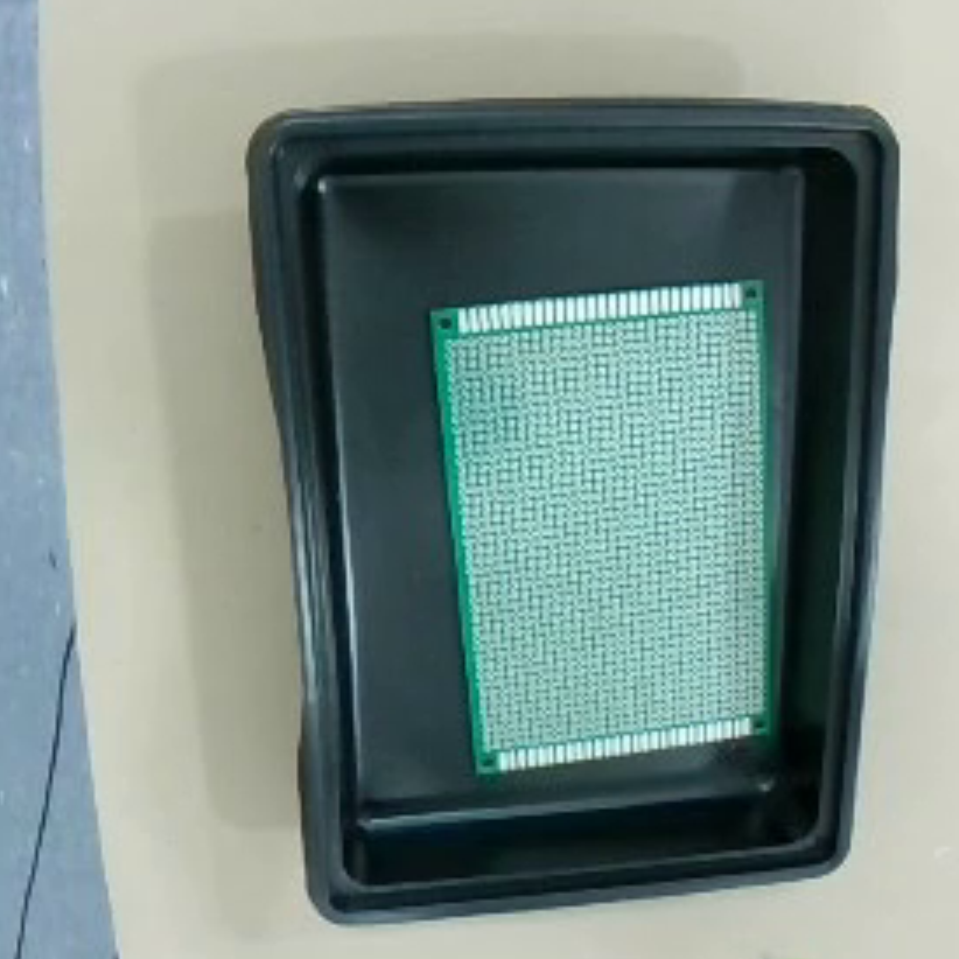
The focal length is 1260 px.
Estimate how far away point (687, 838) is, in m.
0.318
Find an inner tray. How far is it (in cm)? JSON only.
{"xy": [397, 211], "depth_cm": 27.2}
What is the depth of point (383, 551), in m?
0.301
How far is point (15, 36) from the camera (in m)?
1.014
